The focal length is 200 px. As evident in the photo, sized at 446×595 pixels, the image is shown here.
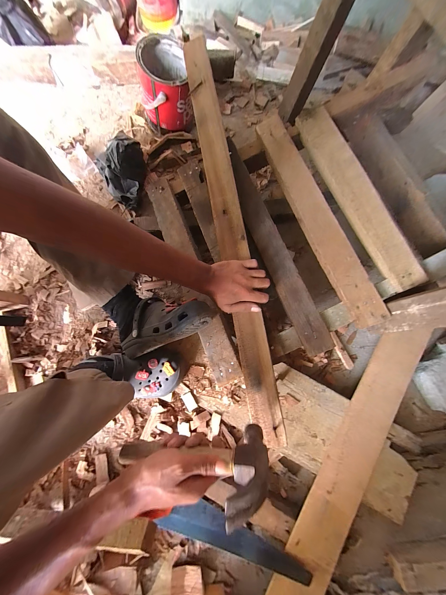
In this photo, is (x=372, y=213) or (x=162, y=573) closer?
(x=372, y=213)

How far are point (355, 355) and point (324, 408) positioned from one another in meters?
0.168

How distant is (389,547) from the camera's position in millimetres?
443

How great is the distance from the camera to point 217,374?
43.6 centimetres

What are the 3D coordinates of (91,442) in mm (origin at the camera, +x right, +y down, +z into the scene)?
(-333, 366, 499)

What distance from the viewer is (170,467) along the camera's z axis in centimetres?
24.5

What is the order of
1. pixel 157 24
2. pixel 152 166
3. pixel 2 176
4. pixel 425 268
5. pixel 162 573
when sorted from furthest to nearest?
pixel 157 24
pixel 152 166
pixel 162 573
pixel 425 268
pixel 2 176

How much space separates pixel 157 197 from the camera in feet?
1.706

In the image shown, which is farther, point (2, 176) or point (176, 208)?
point (176, 208)

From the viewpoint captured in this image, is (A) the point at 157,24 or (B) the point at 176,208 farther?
(A) the point at 157,24

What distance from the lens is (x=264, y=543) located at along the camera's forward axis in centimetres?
42.3

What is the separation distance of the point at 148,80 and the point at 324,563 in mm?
1192

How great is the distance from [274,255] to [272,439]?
361 mm

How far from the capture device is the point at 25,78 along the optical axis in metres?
0.689

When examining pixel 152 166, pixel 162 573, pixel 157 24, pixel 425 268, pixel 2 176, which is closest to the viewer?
pixel 2 176

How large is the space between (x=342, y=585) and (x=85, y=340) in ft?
2.704

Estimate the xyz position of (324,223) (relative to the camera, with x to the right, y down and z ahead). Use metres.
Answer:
(0.214, -0.156, 0.418)

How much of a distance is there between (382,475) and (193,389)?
1.547 ft

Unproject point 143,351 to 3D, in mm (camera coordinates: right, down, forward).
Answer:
(-173, 117, 430)

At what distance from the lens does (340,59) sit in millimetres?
688

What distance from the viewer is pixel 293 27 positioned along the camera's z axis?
721 millimetres

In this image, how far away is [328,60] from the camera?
27.78 inches

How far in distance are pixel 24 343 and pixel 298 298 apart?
2.343ft
